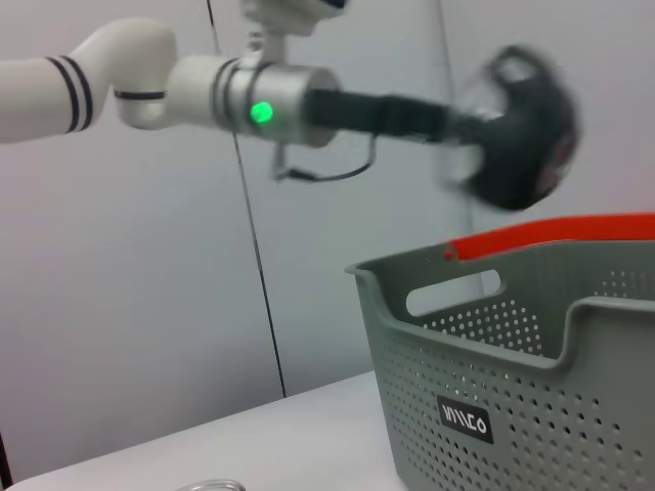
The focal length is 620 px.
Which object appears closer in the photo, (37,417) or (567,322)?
(567,322)

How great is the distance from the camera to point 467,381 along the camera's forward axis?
380 mm

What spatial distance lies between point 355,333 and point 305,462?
0.350 metres

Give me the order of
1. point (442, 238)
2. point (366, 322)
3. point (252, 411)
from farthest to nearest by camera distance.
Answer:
1. point (442, 238)
2. point (252, 411)
3. point (366, 322)

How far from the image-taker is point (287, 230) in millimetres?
895

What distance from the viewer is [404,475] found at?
1.643 ft

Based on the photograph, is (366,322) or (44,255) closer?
(366,322)

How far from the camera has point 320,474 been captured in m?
0.569

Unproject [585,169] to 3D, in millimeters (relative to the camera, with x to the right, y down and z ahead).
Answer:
(276, -85, 686)

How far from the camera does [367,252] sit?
92.6 centimetres

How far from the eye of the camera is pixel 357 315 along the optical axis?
0.931 metres

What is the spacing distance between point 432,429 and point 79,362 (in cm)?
58.1

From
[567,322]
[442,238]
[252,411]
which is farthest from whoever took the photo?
[442,238]

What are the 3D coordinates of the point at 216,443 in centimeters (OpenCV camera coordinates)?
(-12.9, 21.6, 68.6)

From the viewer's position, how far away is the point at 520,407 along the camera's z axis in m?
0.341

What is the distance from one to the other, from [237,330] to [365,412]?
27.1 centimetres

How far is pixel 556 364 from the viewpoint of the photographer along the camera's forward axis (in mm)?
306

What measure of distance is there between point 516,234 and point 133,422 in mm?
582

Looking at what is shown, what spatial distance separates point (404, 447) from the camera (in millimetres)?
488

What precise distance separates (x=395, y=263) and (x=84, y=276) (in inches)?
18.72

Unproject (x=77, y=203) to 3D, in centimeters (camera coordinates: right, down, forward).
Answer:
(-33.9, -5.8, 82.5)

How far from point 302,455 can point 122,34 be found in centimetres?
41.7
